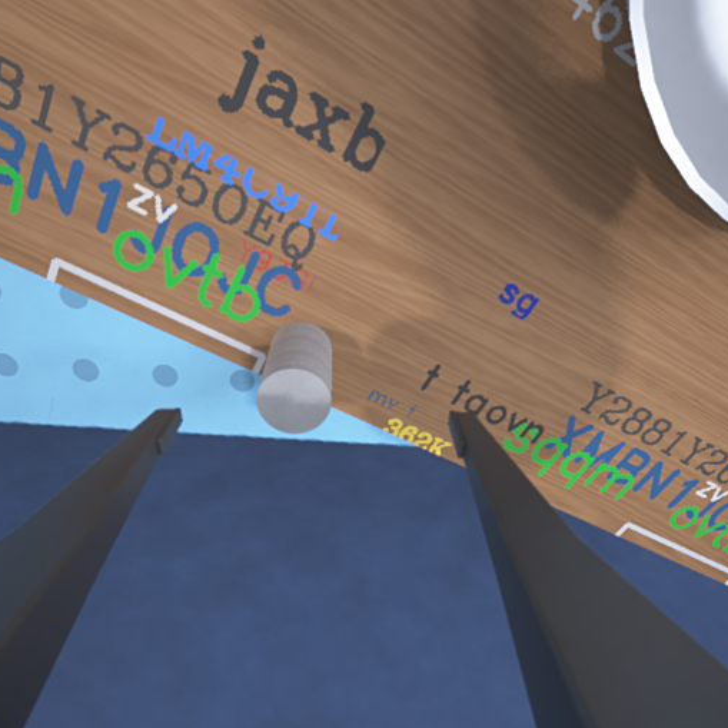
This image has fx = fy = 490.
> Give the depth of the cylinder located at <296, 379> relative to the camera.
It's roughly 0.153 m from the lens.
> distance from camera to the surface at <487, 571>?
It's 0.573 m away.
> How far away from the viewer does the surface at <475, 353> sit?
I'd estimate 0.199 m.
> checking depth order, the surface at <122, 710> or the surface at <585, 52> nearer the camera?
It's the surface at <585, 52>.
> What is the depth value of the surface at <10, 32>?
Looks like 0.146 m.
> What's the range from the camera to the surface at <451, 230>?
Depth: 0.178 m.
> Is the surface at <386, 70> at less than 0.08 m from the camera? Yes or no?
No.
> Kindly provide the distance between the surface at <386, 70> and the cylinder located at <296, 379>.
roughly 0.100 m
